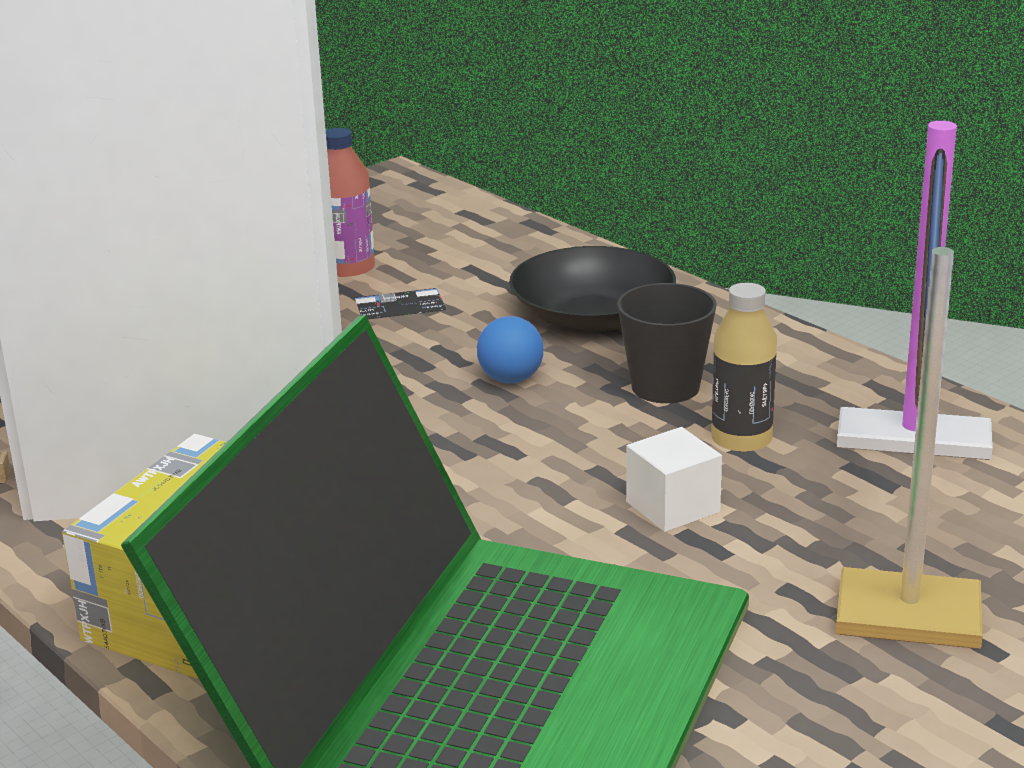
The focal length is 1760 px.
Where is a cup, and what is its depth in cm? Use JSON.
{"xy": [666, 348], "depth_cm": 155.5}
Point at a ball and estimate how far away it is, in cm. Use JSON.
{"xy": [510, 349], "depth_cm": 159.5}
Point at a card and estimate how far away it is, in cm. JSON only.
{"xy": [400, 303], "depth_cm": 179.3}
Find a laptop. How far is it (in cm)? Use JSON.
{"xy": [408, 602], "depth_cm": 127.9}
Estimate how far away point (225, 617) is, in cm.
111.0
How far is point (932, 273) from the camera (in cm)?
116.3
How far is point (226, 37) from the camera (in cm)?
127.3
